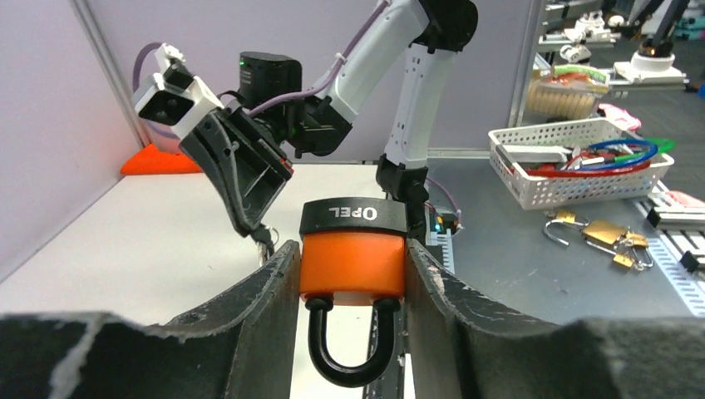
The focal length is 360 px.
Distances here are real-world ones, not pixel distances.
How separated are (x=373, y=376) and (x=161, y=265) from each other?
0.670m

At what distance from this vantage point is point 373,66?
1.565ft

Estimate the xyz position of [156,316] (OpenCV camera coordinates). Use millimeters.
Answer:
(-329, 189, 582)

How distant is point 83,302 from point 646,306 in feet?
2.987

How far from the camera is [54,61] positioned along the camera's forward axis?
785mm

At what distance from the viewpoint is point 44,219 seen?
0.772 meters

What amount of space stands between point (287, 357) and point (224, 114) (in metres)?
0.297

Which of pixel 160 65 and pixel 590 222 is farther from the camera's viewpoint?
pixel 590 222

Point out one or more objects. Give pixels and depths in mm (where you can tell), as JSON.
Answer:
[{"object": "key ring", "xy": [265, 239]}, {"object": "orange padlock", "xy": [352, 253], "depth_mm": 139}]

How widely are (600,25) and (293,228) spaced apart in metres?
1.243

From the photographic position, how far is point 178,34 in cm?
86.1

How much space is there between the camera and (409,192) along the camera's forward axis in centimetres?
62.4

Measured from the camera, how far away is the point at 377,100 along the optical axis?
0.905 meters

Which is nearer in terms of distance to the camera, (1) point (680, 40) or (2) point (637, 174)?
(2) point (637, 174)

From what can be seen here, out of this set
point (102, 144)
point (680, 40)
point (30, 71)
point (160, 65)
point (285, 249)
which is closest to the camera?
point (285, 249)

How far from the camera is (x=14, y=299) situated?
2.070 feet

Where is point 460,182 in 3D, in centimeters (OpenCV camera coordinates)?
(23.5, -4.2, 82.9)

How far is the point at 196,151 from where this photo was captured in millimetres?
347
